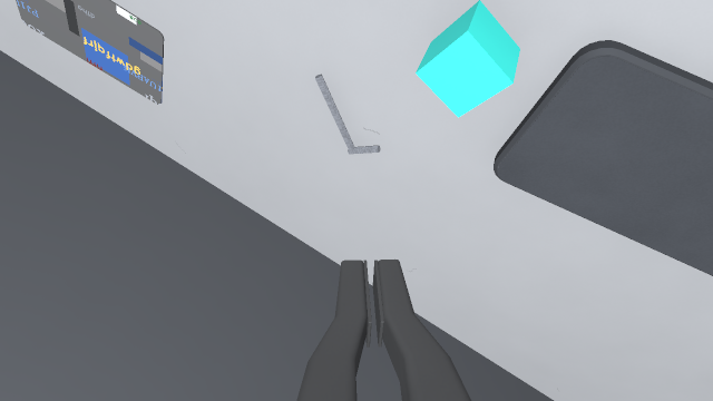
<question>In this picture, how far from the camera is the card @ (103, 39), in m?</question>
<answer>approximately 0.212 m</answer>
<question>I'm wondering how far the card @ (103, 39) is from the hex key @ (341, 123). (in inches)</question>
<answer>approximately 5.4 in</answer>
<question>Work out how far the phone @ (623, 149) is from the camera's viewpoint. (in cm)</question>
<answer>approximately 14.5 cm</answer>
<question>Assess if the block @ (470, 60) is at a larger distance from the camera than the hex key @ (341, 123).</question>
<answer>no</answer>
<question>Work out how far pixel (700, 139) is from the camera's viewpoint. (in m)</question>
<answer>approximately 0.133 m</answer>
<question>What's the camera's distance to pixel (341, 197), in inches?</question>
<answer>approximately 9.5 in</answer>
